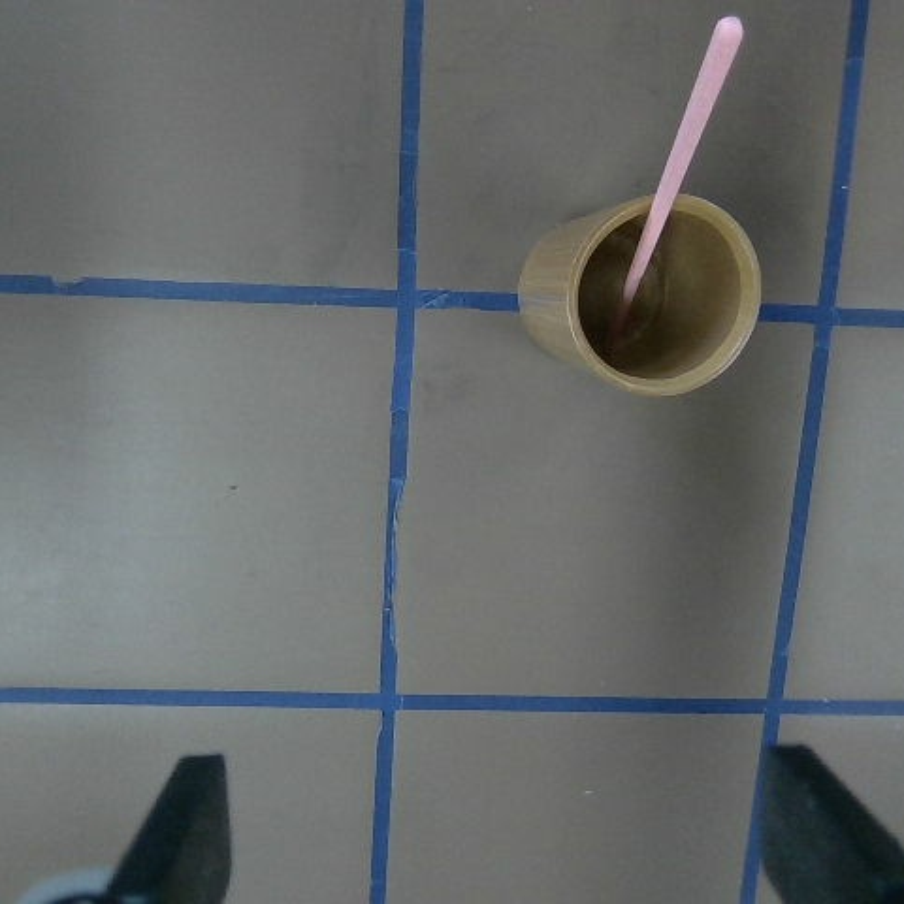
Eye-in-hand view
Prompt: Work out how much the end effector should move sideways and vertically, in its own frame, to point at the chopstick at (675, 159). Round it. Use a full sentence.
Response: The in-plane displacement from the gripper axis to the chopstick at (675, 159) amounts to 8 centimeters right and 15 centimeters up.

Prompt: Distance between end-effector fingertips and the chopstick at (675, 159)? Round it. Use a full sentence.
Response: The distance separating the chopstick at (675, 159) from the fingertips is 25 centimeters.

